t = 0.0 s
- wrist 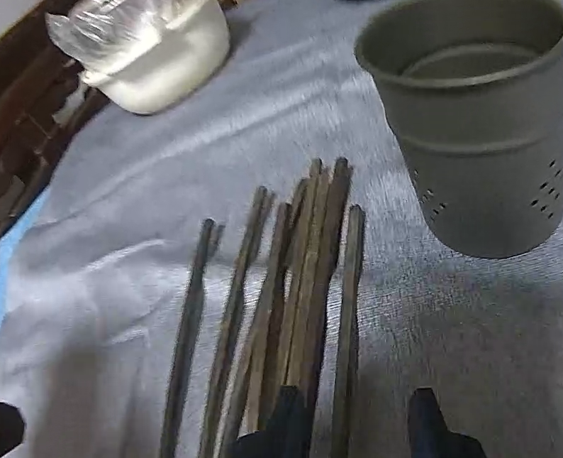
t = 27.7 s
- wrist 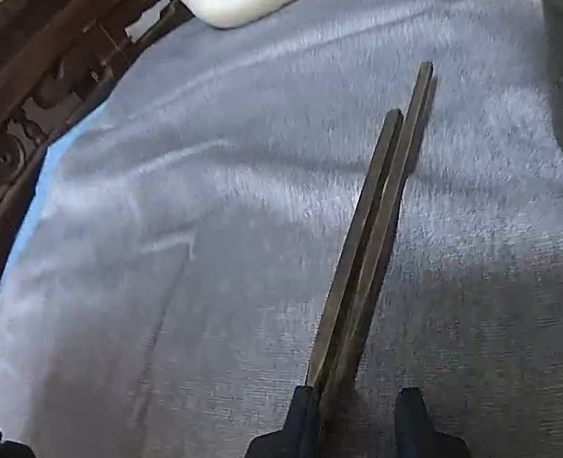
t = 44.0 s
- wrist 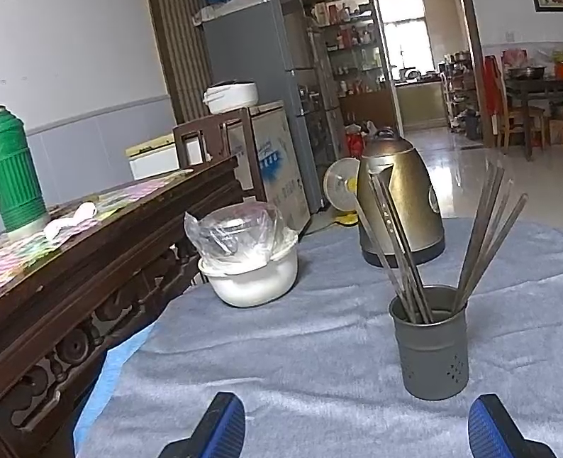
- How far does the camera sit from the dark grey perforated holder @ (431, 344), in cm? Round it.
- That's 39cm.
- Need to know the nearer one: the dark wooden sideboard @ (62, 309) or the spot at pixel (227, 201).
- The closer one is the dark wooden sideboard @ (62, 309).
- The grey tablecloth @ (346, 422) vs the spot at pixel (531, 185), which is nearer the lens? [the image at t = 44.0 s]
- The closer one is the grey tablecloth @ (346, 422).
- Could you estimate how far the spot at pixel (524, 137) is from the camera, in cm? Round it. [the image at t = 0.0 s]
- Depth: 13cm.
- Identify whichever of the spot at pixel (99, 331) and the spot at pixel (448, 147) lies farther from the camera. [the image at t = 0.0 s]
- Farther: the spot at pixel (99, 331)
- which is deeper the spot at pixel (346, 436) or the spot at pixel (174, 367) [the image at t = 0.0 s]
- The spot at pixel (174, 367) is deeper.
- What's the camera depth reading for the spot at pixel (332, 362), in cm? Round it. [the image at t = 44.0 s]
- About 53cm.
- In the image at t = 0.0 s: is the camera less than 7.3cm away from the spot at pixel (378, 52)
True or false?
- false
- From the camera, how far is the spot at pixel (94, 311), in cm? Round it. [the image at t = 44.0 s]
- 69cm from the camera.
